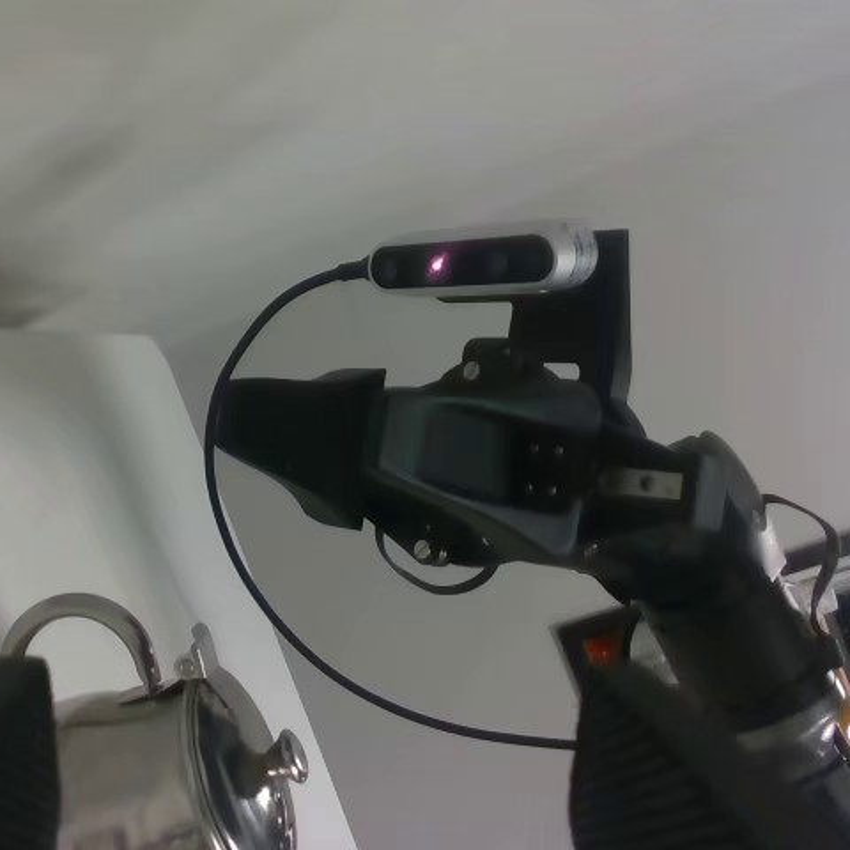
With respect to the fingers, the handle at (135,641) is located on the left.
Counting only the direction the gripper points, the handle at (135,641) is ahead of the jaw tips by 23 cm.
